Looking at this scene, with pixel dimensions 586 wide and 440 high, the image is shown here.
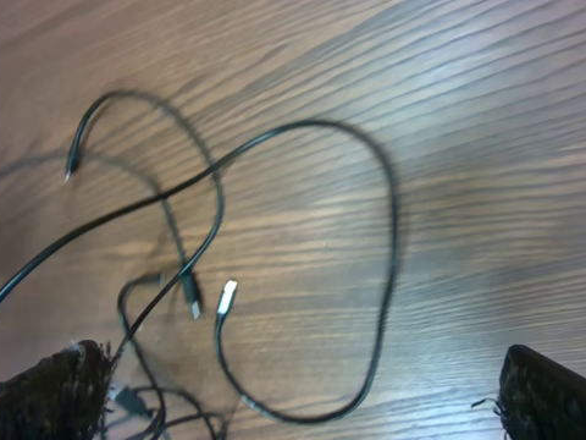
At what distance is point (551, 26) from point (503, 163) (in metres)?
0.087

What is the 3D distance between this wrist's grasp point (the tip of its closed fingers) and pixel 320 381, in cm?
26.2

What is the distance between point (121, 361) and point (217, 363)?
11.2 centimetres

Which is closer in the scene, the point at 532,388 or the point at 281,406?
the point at 532,388

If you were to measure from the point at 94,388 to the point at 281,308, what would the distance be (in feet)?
0.825

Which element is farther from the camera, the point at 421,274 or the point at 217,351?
the point at 217,351

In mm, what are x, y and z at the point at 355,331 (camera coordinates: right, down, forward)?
(51, 89, 315)

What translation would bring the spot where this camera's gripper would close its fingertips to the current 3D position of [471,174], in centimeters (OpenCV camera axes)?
(11.9, -6.6, 17.0)

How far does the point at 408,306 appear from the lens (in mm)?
297

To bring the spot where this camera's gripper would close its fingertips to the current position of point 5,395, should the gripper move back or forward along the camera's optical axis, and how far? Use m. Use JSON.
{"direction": "back", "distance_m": 0.029}

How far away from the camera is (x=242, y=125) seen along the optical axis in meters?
0.315

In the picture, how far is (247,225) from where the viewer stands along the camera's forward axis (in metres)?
0.330

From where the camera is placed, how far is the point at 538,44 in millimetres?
238

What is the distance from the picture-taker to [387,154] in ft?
0.924

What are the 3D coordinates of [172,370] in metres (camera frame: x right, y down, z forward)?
(-0.115, 0.145, 0.386)

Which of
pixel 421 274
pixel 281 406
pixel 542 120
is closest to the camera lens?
pixel 542 120

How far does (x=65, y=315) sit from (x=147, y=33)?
293 millimetres

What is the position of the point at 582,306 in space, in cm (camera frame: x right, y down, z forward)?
(19.6, 5.8, 25.7)

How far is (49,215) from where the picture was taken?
402 mm

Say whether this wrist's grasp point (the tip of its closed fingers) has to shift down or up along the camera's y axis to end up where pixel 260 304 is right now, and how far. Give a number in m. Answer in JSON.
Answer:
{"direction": "down", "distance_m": 0.038}

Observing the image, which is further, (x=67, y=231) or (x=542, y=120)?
(x=67, y=231)

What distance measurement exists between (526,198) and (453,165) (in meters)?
0.052

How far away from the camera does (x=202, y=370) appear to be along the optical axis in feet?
1.228

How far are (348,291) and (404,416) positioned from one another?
4.41 inches

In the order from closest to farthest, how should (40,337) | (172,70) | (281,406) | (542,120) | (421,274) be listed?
1. (542,120)
2. (421,274)
3. (172,70)
4. (281,406)
5. (40,337)

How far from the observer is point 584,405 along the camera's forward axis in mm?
65

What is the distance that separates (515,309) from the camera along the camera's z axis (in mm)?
272
